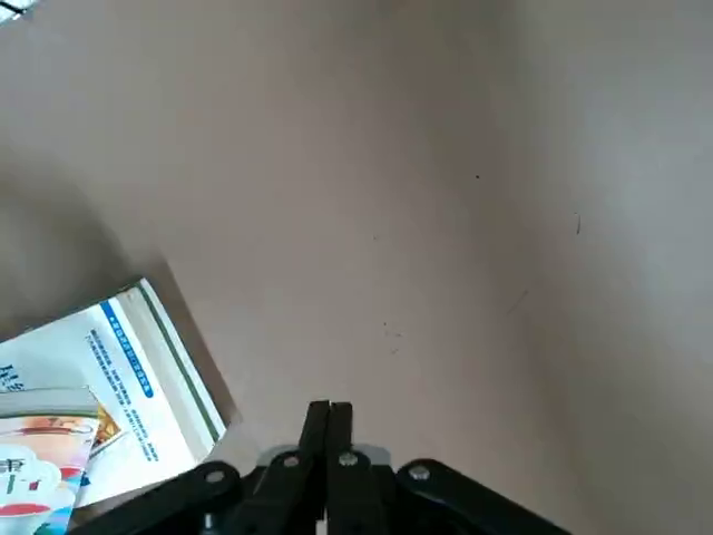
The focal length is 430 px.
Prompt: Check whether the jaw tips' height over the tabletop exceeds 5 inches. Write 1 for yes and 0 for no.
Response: 1

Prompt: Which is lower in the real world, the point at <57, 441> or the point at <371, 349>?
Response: The point at <371, 349>

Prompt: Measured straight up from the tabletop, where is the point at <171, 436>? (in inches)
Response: Roughly 1.8 inches

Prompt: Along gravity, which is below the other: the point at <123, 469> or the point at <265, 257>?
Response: The point at <265, 257>

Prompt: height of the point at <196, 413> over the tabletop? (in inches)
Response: Roughly 0.9 inches

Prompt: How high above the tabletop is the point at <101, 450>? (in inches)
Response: Roughly 1.9 inches

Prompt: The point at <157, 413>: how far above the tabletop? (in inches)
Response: Roughly 1.8 inches

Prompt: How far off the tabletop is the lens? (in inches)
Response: Roughly 15.2 inches

